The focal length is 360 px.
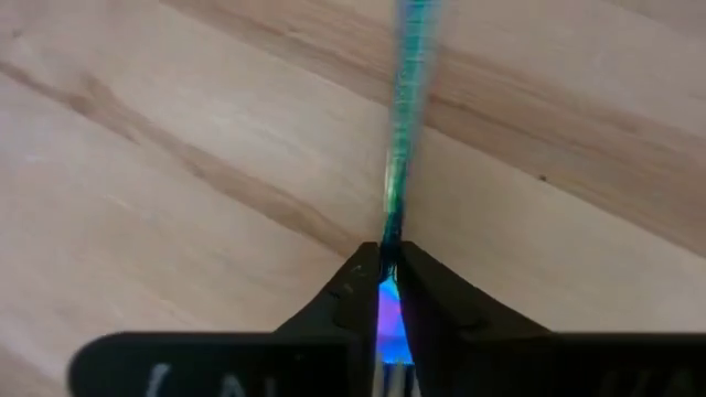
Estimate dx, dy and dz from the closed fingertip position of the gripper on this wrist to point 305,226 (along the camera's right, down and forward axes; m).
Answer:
(-0.026, -0.011, 0.004)

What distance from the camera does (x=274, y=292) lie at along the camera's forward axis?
4.67 inches

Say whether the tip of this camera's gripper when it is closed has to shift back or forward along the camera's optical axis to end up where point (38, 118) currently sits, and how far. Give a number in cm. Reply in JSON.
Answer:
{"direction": "forward", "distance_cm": 2.3}

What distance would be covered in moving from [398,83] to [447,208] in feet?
0.126

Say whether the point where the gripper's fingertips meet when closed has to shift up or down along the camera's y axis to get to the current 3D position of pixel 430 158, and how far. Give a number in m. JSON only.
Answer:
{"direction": "up", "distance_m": 0.032}

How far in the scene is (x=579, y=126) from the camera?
0.304 feet

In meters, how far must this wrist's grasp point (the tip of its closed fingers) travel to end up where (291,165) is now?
0.043

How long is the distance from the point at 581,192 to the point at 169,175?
0.419 feet

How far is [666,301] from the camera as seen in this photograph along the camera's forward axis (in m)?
0.093

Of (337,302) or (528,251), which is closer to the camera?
(337,302)

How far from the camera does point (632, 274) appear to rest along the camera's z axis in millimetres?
94

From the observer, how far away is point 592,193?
94 millimetres

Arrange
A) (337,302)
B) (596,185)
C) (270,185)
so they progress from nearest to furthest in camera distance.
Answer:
(337,302) < (596,185) < (270,185)

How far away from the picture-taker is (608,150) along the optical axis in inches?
3.62

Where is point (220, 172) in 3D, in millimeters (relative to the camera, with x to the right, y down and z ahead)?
(-45, -10, 118)

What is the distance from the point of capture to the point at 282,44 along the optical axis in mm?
108

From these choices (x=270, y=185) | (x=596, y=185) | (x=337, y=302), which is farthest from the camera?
(x=270, y=185)

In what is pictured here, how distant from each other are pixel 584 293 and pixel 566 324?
1.0 cm

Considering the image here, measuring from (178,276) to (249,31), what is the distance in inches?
3.41

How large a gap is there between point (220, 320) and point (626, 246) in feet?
0.416

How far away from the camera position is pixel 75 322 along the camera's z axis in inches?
5.53

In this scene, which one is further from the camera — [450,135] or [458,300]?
[450,135]

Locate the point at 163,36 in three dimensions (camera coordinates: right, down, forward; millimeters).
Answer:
(-63, -54, 116)

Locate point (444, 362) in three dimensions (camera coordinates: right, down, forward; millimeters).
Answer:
(17, 30, 67)

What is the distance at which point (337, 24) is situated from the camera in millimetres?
103

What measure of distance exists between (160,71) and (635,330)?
16.3cm

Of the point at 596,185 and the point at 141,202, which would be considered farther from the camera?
the point at 141,202
